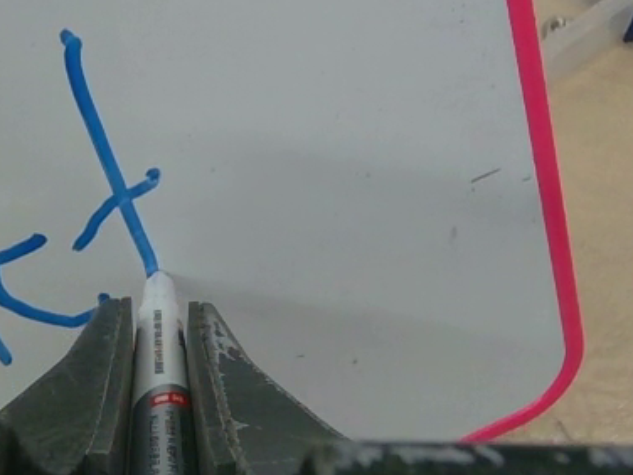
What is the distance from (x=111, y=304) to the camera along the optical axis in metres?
0.132

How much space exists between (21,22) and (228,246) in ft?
0.238

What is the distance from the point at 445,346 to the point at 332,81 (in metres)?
0.092

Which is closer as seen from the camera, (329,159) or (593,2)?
(329,159)

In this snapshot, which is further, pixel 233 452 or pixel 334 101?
pixel 334 101

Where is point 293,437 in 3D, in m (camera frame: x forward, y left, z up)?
(0.082, 0.003, -0.022)

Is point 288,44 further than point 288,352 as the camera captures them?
No

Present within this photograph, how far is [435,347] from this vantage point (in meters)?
0.222

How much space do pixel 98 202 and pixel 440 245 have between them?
0.091m

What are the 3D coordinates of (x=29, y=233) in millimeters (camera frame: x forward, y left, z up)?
(158, 65, 1)

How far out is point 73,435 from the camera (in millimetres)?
76

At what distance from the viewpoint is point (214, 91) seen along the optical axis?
159 millimetres

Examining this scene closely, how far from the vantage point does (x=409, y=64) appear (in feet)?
0.566

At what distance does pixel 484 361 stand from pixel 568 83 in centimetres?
18.0

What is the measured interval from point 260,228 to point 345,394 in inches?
2.59

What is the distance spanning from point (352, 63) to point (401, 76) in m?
0.013

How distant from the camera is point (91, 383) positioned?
0.093 metres

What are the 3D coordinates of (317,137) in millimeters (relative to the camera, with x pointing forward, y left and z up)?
(173, 0, 24)

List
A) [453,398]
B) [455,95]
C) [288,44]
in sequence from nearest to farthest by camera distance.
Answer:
[288,44] < [455,95] < [453,398]

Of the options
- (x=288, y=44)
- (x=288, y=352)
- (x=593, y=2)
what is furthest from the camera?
(x=593, y=2)

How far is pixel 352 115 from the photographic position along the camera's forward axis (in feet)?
0.570

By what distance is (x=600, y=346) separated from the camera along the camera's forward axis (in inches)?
11.80

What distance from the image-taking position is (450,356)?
0.226 m
